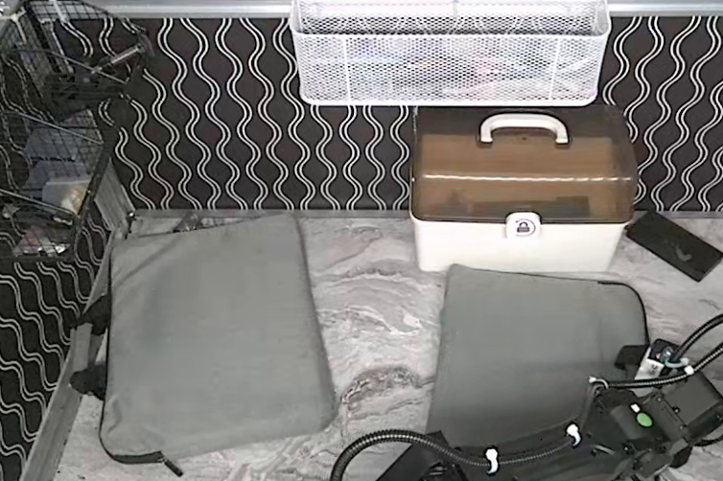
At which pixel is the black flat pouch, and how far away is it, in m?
(678, 249), 1.155 m
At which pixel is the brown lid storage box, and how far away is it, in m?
(521, 189), 1.129 m
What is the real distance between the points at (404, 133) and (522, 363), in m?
0.419
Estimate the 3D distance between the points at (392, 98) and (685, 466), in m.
0.614
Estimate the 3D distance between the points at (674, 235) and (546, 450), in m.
0.656
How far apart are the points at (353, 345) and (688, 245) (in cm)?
56.5
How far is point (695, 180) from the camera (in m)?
1.222
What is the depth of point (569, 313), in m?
1.064
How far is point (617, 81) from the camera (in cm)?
108.4
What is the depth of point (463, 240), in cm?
108.6
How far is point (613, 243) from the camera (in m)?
1.086
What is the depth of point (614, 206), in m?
1.086
